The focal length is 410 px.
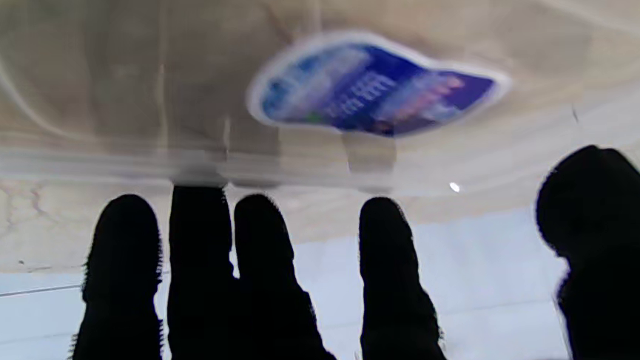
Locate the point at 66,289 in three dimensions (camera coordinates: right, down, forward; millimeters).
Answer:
(-279, 120, 428)

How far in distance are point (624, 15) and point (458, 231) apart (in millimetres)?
287

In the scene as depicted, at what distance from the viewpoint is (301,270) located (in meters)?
0.39

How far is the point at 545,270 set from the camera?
341 millimetres

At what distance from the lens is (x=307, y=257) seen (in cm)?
39.0

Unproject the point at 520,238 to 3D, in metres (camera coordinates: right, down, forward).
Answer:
(0.168, 0.049, 0.350)

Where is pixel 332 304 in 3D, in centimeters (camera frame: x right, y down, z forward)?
(1.1, 11.6, 37.8)

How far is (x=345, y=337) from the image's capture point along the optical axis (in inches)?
14.56

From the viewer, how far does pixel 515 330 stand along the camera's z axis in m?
0.34

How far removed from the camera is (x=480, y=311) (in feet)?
1.14

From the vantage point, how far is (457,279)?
0.36 meters

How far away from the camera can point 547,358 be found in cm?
33.0

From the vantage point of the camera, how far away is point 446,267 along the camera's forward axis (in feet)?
1.18

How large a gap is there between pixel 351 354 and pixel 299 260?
0.316 ft
